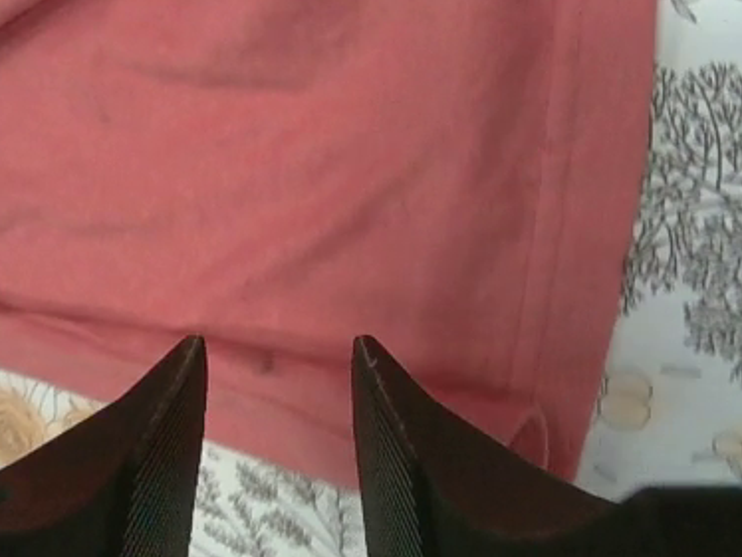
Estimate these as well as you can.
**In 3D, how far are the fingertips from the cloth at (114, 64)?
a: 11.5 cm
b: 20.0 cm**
a

